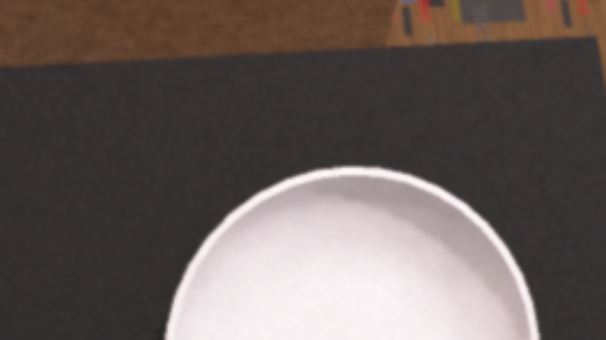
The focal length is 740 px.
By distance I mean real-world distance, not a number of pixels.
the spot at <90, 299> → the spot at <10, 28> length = 0.885 meters
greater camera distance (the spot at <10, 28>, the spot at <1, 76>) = the spot at <10, 28>
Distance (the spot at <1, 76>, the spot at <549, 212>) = 0.276 meters
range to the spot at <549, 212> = 0.367 meters
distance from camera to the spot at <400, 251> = 0.353 meters
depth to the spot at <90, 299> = 0.358 meters
